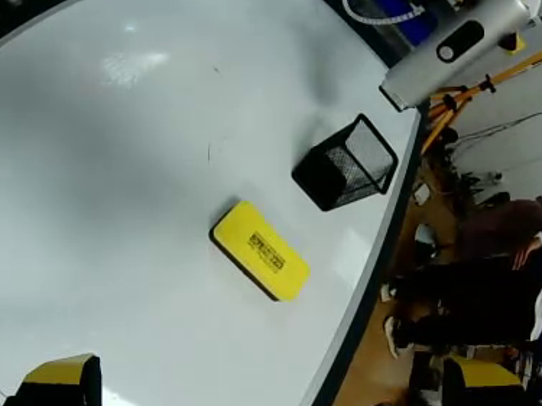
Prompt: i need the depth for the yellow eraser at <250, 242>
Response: 30.2 centimeters

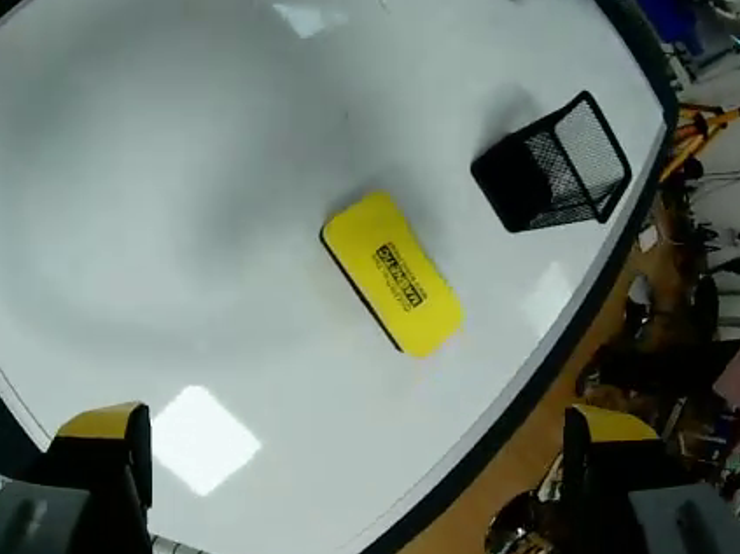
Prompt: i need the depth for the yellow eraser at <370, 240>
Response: 23.3 centimeters

